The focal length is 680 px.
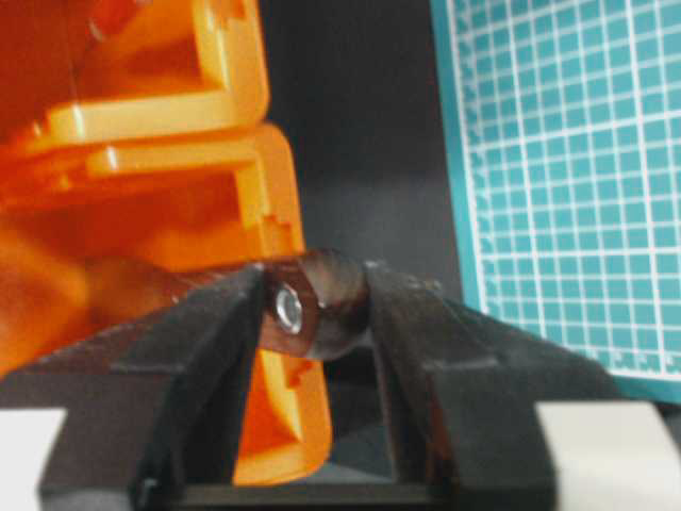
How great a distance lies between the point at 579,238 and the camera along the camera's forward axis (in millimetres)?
283

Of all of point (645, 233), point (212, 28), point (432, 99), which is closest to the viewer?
point (212, 28)

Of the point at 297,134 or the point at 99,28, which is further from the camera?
the point at 297,134

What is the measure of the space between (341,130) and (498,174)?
103 mm

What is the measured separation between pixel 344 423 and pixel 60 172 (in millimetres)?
224

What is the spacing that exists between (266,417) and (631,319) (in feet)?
0.50

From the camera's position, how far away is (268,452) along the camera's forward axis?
0.671 feet

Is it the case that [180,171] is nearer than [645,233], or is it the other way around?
[180,171]

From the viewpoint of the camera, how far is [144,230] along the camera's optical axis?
11.35 inches

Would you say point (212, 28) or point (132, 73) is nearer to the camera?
point (212, 28)

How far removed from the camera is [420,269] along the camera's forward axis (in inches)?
13.70

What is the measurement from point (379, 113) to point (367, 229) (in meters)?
0.06

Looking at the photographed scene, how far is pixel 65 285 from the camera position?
0.31m

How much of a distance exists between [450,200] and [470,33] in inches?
3.05

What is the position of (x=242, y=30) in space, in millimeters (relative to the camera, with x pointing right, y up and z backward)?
(-25, 63, -194)

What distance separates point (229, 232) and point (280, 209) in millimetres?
44

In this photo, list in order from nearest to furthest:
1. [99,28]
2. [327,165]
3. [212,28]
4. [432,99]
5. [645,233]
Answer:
[212,28] → [99,28] → [645,233] → [432,99] → [327,165]

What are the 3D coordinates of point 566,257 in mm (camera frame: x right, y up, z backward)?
(102, -3, -288)

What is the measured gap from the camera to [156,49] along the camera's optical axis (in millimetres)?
251

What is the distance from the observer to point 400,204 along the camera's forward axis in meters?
0.35

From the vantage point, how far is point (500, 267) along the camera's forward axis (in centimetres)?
31.3

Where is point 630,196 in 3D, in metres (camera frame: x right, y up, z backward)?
(0.119, 0.021, -0.265)

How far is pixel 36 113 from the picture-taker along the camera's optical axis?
30.0 cm
